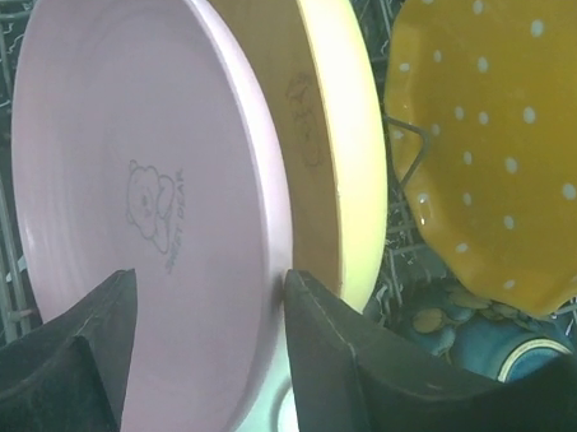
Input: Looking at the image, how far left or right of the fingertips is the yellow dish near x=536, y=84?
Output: 15.4 centimetres right or so.
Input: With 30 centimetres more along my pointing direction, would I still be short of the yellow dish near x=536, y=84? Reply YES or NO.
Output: NO
